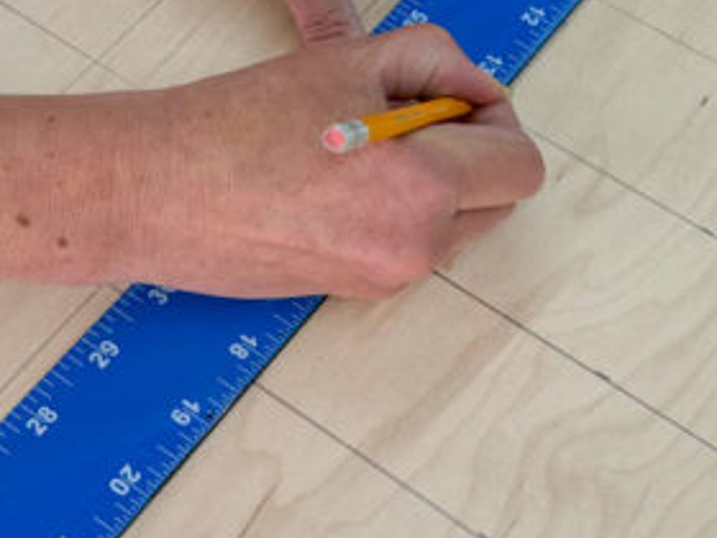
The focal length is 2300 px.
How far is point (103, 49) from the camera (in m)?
0.77
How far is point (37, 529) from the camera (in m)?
0.67
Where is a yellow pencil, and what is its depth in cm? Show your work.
Pixel: (390, 124)
Endpoints: (321, 142), (467, 103)
Size in pixels = √((467 − 321)² + (142 − 103)²) = 151 px
True size ≈ 4.5 cm
Distance = focal length × true size ÷ size in pixels = 2300 × 4.5 ÷ 151 = 68.5 cm
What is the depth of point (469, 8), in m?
0.78
